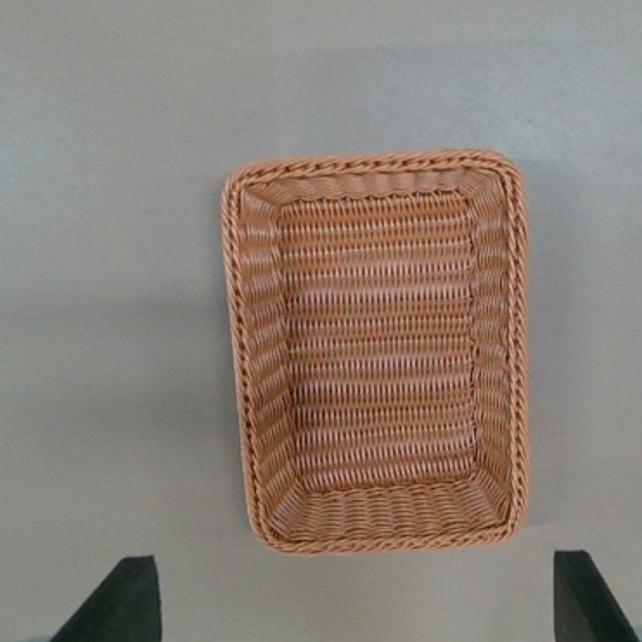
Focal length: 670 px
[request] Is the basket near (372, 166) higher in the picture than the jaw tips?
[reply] yes
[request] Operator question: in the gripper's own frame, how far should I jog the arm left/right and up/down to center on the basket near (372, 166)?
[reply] 0.9 centimeters to the left / 13.9 centimeters up
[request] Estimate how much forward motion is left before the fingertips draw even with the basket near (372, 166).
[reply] 39.6 centimeters
